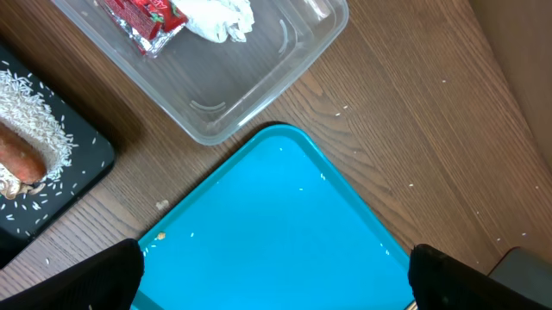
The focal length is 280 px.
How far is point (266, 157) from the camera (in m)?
0.357
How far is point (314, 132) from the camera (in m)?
0.370
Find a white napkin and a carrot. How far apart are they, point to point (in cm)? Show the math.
White napkin: pixel (221, 17), depth ~ 27.8 cm
Carrot: pixel (21, 160), depth ~ 27.7 cm
Difference in the image plane ~ 24.5 cm
Depth difference = 27.8 - 27.7 = 0.1 cm
Total distance = sqrt(difference in the image plane**2 + depth difference**2) = sqrt(24.5**2 + 0.1**2) = 24.5 cm
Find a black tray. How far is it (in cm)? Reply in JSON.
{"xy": [92, 156], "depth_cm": 29.9}
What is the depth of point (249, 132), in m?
0.348
